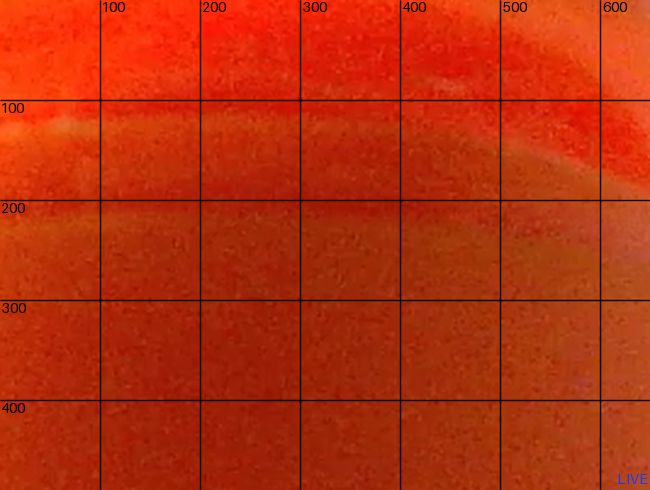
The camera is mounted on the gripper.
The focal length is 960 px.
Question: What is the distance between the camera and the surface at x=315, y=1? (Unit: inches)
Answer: 1.8 in

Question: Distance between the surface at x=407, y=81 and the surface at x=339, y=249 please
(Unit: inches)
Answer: 0.4 in

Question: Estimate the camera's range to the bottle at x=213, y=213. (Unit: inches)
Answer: 1.8 in

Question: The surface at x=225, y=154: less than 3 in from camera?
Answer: Yes

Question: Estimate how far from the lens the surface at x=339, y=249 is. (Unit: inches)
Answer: 1.8 in

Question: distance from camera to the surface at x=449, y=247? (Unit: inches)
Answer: 1.8 in

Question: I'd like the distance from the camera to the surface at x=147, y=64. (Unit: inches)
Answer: 1.8 in

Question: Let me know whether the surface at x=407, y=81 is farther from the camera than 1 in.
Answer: Yes

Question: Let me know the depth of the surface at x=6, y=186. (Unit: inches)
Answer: 1.8 in

